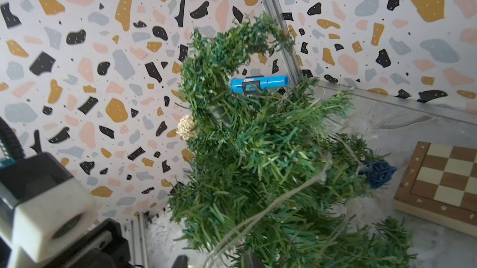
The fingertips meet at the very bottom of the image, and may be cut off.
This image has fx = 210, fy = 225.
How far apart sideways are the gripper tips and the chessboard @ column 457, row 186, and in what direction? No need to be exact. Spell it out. Thirty-five centimetres right
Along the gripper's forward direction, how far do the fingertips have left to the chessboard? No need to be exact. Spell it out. Nineteen centimetres
